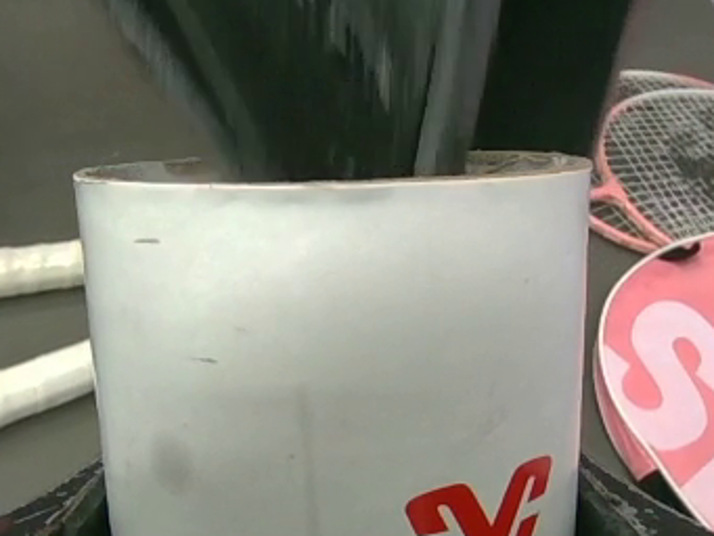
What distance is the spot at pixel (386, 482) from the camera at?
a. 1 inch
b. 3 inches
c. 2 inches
b
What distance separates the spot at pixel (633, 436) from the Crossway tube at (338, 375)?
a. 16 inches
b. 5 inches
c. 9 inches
a
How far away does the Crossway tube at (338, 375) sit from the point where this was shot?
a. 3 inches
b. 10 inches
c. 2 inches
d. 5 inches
a
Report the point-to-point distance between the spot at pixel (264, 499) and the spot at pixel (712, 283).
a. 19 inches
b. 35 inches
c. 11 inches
a
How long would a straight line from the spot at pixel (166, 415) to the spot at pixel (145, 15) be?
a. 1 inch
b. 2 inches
b
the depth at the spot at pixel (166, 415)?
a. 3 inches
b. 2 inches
a
